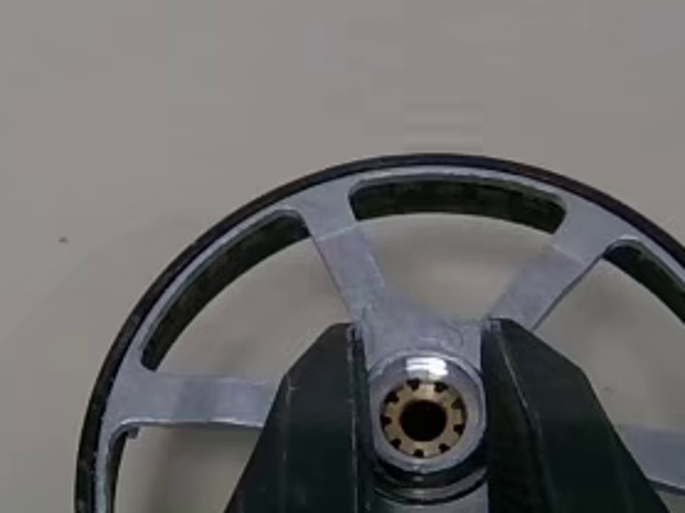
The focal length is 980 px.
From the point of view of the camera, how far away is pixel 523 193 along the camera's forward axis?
4.47 inches

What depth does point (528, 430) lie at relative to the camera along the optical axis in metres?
0.08

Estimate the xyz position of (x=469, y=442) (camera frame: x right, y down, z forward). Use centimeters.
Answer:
(1.2, 1.7, 9.3)

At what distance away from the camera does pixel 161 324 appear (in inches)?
4.21

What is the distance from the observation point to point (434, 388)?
0.312 ft

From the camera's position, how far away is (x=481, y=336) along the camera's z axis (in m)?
0.09

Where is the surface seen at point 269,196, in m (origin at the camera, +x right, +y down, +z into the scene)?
(-0.008, -0.007, 0.112)

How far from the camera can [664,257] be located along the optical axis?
0.11 meters

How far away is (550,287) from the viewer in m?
0.11

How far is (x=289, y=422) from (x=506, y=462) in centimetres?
1.9

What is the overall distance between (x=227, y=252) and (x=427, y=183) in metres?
0.03

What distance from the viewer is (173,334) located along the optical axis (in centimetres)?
11.0

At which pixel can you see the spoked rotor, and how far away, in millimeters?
[195, 403], 101 millimeters
